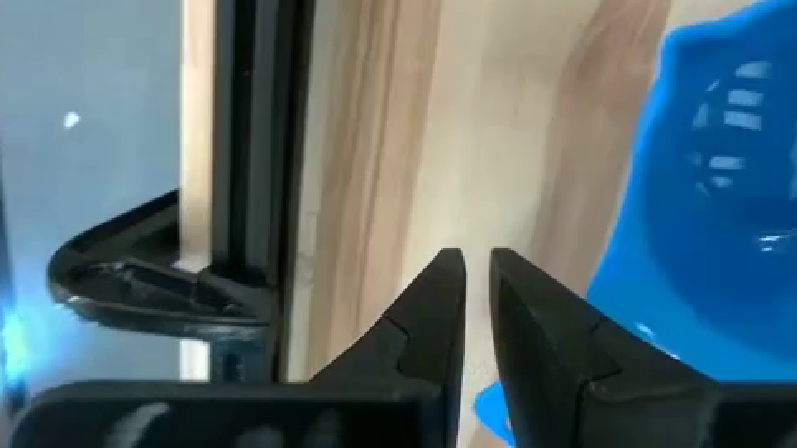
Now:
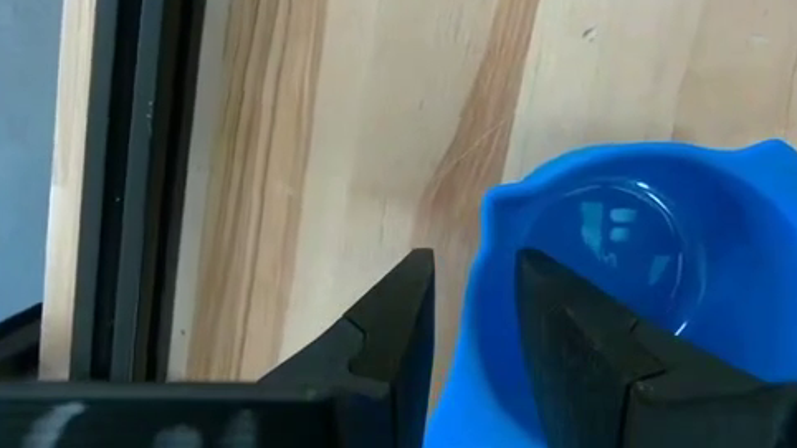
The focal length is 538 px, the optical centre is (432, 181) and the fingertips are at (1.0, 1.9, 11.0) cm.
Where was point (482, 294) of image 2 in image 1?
[651, 155]
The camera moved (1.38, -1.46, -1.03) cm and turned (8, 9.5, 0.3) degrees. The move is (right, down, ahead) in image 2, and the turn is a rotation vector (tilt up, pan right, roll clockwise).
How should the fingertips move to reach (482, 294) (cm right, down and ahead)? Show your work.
Same point in image 1: (651, 155)
Lens distortion: small
With the camera's turn undone = (651, 155) rotated by (-8, -9.5, -0.3) degrees = (553, 229)
Parallax in x = 553 - 482 = 71 px
Pixels from centre = 553 - 432 = 121 px
Depth = (focal length * move right - pixels from centre * move ahead) / parallax = (538 * 1.38 - 121 * (-1.03)) / 71 = (742.44 - (-124.63)) / 71 = 867.07 / 71 = 12.2 cm
Right of the camera = (x - centre x) * depth / focal length = (482 - 432) * 12.2 / 538 = 1.1 cm
Down from the camera = (y - centre y) * depth / focal length = (294 - 181) * 12.2 / 538 = 2.6 cm
Offset = (right, down, depth) - fingertips = (1.1, 2.6, 12.2) - (1.0, 1.9, 11.0) = (0.1, 0.7, 1.2) cm
Would closing now pinch that exact spot? maybe
